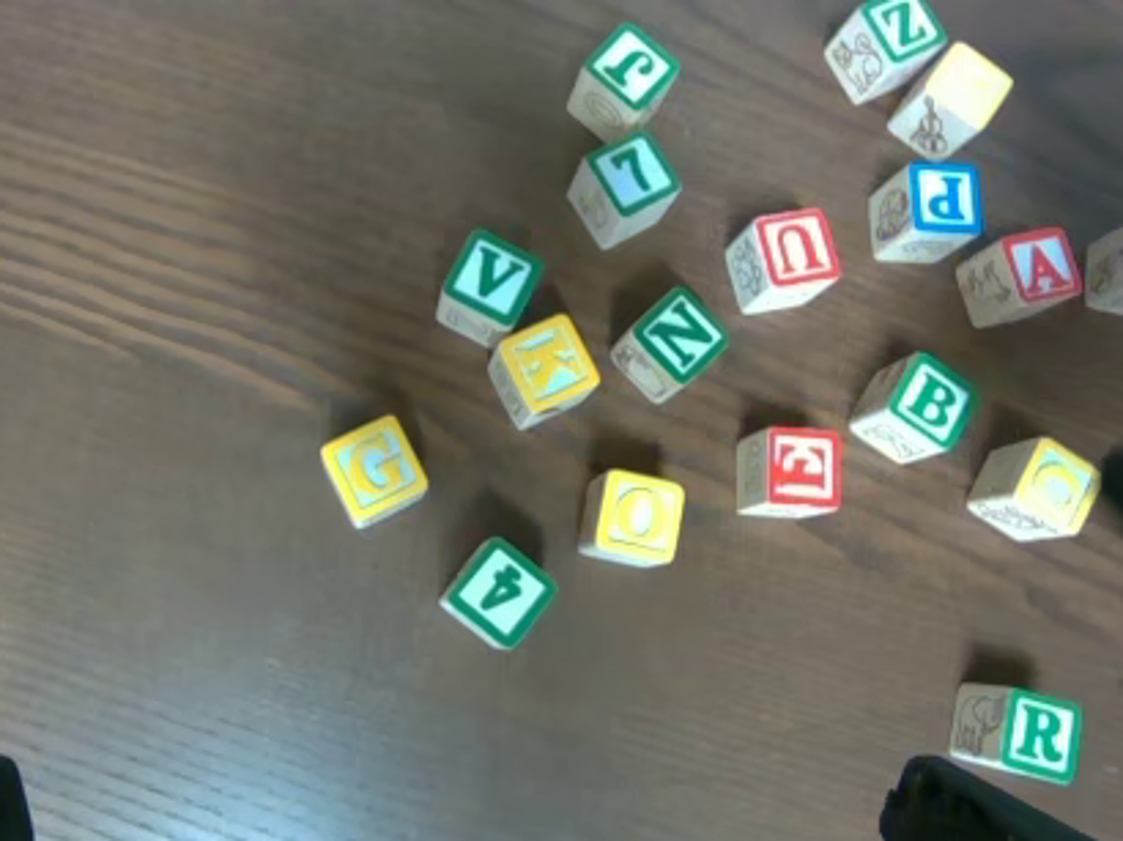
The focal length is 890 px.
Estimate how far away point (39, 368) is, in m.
0.34
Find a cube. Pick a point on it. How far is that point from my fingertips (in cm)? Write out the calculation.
Where the fingertips would meet: pixel (440, 809), depth ≈ 9.5 cm
Cube: pixel (951, 105), depth ≈ 36.5 cm
Forward = object depth - fingertip depth = 36.5 - 9.5 = 27.0 cm
Right of the fingertips ≈ 20.9 cm
Down from the fingertips ≈ -19.5 cm
Straight-line distance = sqrt(forward^2 + right^2 + down^2) = sqrt(27.0^2 + 20.9^2 + (-19.5)^2) = 39.3 cm
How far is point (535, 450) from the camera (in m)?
0.36
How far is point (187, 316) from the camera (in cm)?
35.2
